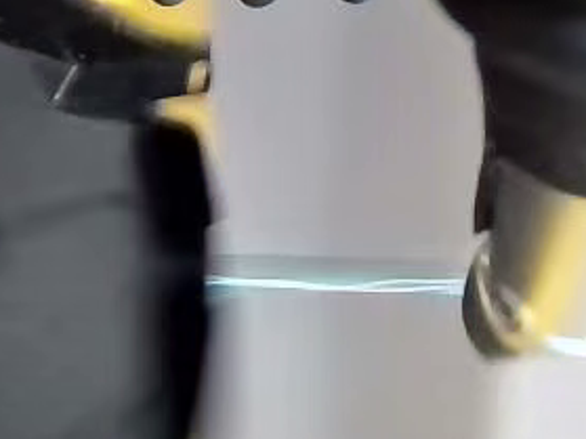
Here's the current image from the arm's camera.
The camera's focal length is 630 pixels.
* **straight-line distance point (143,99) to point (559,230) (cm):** 16.7
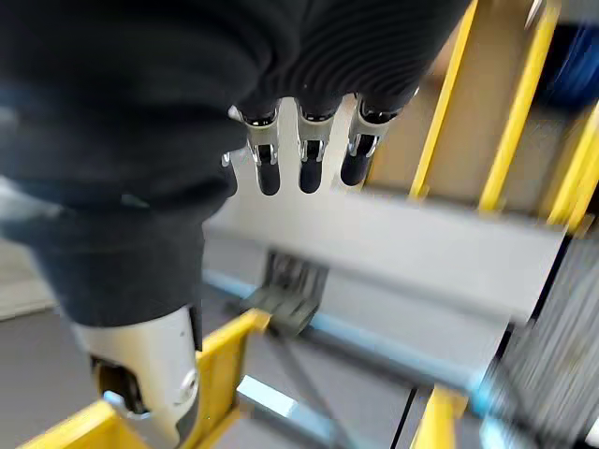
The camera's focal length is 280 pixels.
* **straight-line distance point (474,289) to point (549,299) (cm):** 37.8
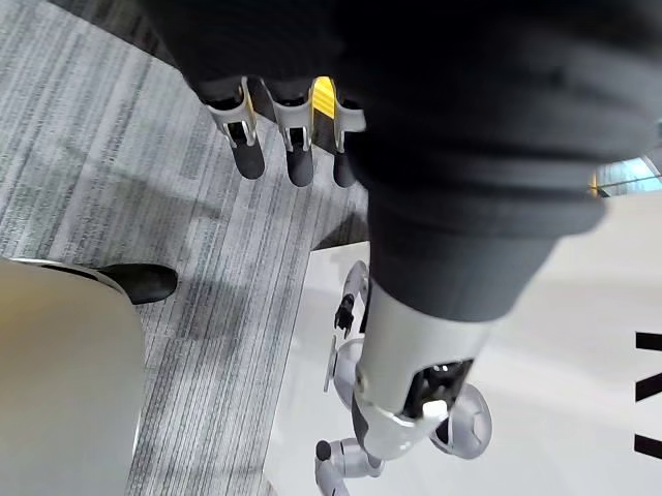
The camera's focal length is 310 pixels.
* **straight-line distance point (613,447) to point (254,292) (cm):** 53.5
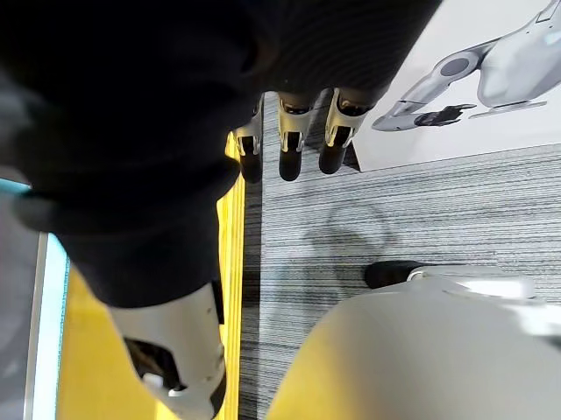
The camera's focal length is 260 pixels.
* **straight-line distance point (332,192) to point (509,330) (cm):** 48.8
